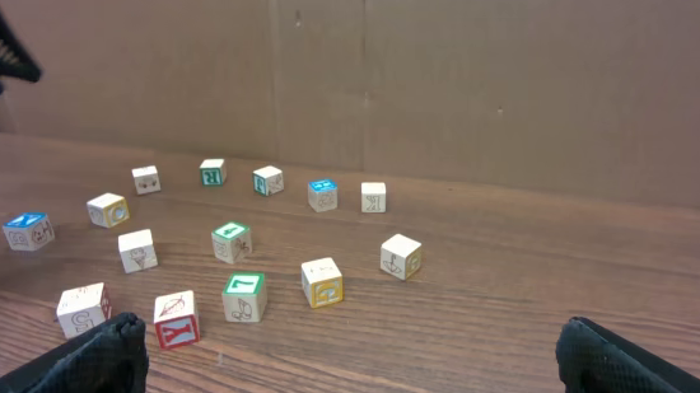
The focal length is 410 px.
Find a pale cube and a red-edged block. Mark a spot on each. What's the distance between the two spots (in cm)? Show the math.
Pale cube: at (27, 230), depth ≈ 43.9 cm
Red-edged block: at (177, 332), depth ≈ 32.2 cm
Offset in the image plane ≈ 22.5 cm
Depth offset = 43.9 − 32.2 = 11.7 cm
Straight-line distance = √(offset in the image plane² + depth offset²) = √(22.5² + 11.7²) = 25.4 cm
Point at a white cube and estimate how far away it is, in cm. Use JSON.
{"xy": [83, 308], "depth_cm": 32.8}
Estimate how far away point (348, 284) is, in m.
0.399
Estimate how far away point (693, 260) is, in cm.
43.5
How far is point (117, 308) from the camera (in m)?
0.366
